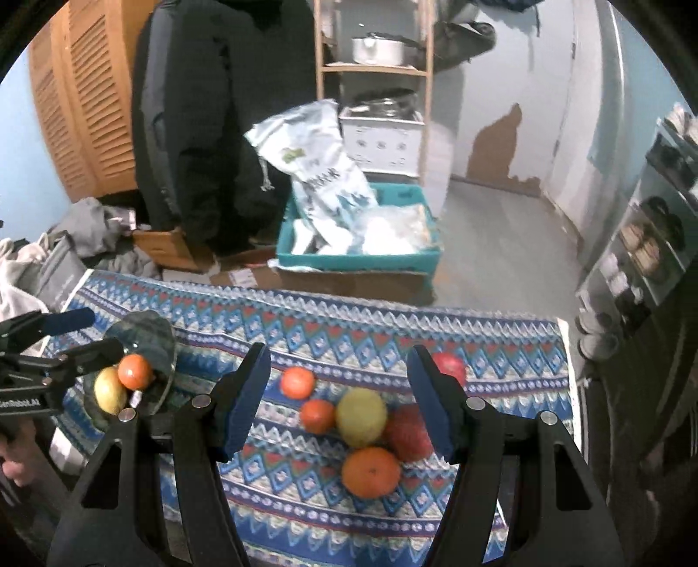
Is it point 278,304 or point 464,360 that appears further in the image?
point 278,304

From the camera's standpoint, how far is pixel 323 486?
265 mm

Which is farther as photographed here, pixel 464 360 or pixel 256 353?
pixel 464 360

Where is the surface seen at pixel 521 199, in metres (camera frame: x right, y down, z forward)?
(1.164, -0.527, 1.360)

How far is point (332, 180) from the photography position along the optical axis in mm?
607

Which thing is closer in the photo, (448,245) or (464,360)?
(464,360)

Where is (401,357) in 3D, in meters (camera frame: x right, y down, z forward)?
(0.094, 0.112, 0.382)

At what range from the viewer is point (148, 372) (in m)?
0.341

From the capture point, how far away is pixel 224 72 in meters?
0.423

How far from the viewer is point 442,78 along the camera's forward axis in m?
0.709

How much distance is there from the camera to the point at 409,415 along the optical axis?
278 millimetres

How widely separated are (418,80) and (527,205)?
1.090 metres

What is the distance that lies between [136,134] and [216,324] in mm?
593

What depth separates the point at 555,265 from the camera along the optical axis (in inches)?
38.44

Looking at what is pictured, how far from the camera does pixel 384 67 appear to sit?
52.3cm

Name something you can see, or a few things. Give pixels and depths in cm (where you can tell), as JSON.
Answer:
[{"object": "patterned tablecloth", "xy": [332, 515]}, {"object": "yellow fruit", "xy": [110, 389]}, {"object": "red apple", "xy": [452, 364], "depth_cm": 31.0}, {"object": "clear glass bowl", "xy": [148, 336]}, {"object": "dark red fruit", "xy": [408, 432], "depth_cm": 26.2}]

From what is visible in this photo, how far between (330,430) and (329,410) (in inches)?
1.64

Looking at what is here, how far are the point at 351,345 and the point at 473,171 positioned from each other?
151.6 centimetres
